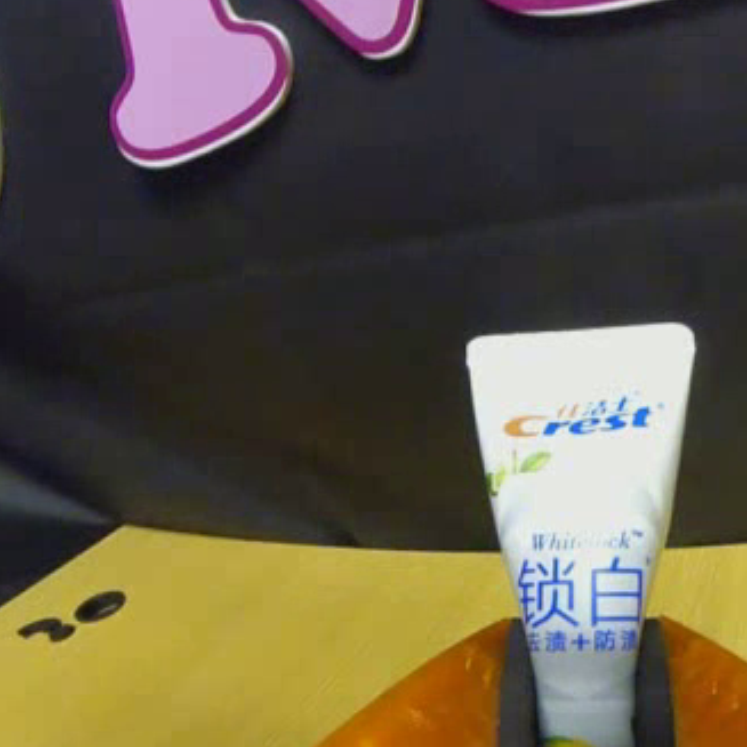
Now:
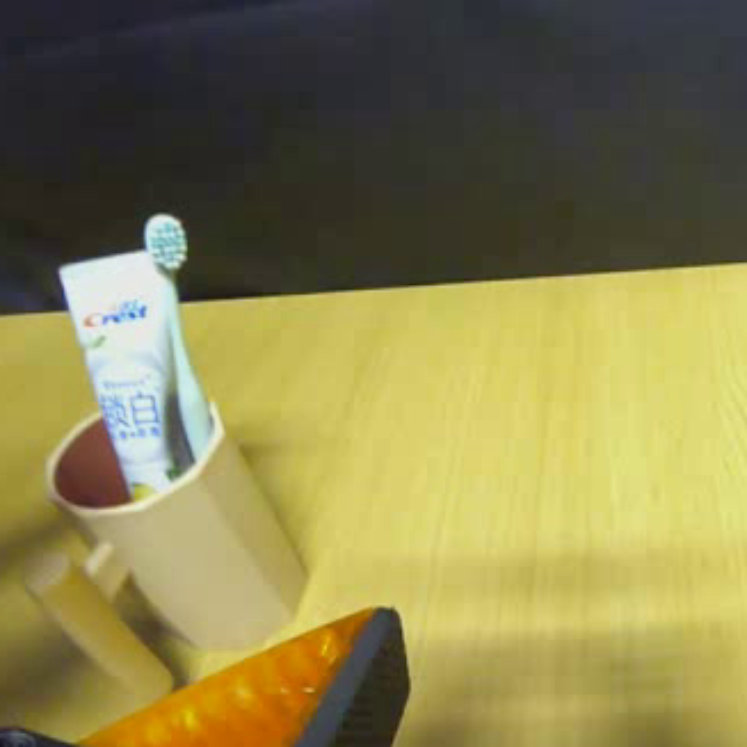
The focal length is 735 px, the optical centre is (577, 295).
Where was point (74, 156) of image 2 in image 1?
[391, 386]
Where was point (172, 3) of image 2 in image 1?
[533, 187]
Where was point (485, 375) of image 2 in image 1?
out of view
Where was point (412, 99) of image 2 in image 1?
out of view
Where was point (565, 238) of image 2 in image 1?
out of view
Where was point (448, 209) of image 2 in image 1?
out of view
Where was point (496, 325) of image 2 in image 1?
out of view
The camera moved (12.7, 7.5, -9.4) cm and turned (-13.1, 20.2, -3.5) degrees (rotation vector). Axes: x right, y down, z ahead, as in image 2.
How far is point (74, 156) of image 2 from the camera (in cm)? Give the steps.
In image 1: (391, 386)
Lens distortion: too large to triangulate
Estimated depth ≈ 43.9 cm
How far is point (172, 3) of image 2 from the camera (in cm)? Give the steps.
In image 1: (533, 187)
Lens distortion: too large to triangulate
Estimated depth ≈ 36.9 cm
